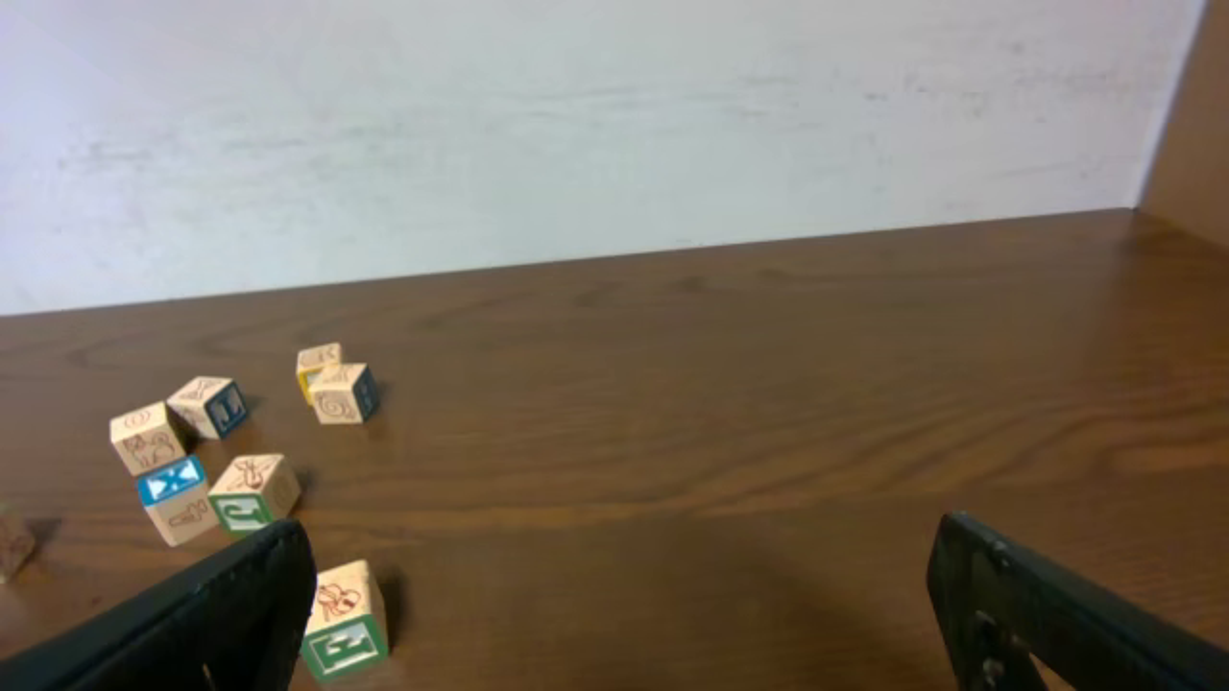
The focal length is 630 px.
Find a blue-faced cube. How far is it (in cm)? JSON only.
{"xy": [173, 490], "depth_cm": 32.3}
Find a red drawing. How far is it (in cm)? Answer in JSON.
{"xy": [338, 601], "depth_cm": 25.6}
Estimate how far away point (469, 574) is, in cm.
30.0
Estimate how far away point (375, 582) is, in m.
0.277
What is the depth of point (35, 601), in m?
0.307
